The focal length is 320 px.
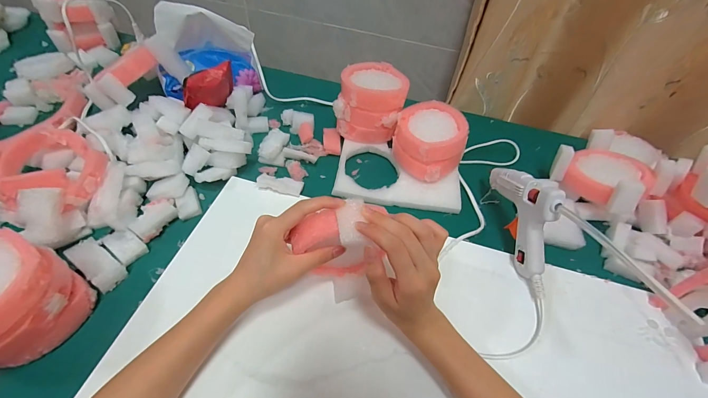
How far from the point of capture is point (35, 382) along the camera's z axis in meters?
0.300

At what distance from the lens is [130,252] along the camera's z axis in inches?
14.78

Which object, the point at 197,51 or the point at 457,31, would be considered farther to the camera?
the point at 457,31

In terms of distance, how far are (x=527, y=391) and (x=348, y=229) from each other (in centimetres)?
24.4

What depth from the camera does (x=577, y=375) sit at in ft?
1.084

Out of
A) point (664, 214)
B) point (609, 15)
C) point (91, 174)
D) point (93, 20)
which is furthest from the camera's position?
point (93, 20)

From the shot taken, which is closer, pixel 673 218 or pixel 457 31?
pixel 673 218

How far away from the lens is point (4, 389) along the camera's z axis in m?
0.295

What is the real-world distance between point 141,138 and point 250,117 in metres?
0.156

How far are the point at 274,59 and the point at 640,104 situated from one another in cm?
72.4

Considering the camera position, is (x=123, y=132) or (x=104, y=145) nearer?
(x=104, y=145)

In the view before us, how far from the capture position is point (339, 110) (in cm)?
47.2

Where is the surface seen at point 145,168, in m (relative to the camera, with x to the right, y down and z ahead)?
(-0.267, -0.040, 0.409)

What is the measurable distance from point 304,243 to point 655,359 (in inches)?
15.36

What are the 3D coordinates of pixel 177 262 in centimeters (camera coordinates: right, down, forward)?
(-20.9, 7.4, 37.7)

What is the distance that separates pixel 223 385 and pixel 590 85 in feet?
2.192

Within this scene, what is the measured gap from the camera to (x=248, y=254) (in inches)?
11.69

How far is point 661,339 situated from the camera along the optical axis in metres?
0.351

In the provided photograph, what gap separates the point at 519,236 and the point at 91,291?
18.93 inches

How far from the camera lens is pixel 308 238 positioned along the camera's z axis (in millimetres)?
286

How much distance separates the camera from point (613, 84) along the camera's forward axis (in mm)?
506

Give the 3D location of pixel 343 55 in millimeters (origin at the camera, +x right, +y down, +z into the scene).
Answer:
(-23, -317, 707)

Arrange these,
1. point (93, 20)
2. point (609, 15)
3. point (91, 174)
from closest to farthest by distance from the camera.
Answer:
point (91, 174), point (609, 15), point (93, 20)
